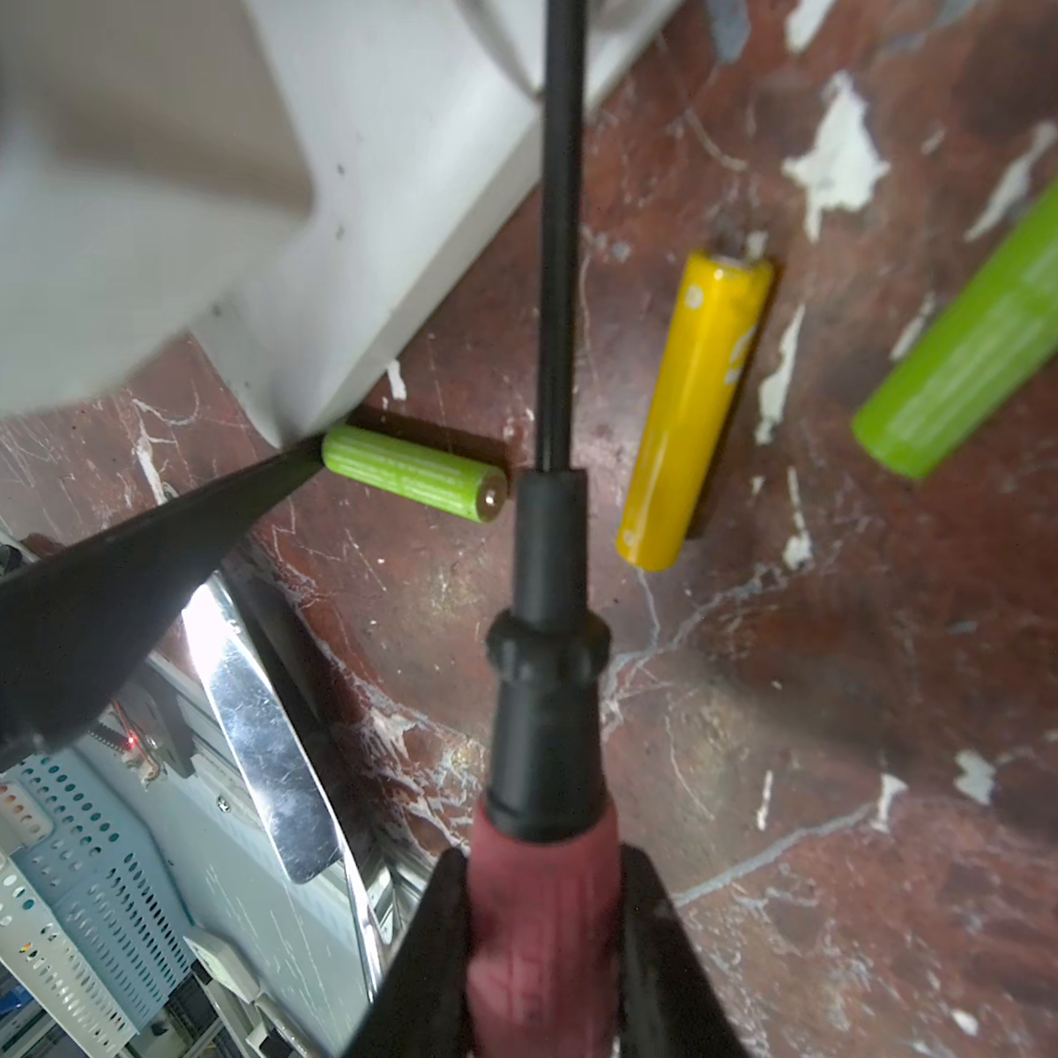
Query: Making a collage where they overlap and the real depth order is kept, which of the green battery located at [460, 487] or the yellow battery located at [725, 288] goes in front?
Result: the yellow battery
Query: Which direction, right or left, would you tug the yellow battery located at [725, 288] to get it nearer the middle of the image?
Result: left
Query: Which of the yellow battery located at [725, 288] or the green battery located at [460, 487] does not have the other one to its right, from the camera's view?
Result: the yellow battery
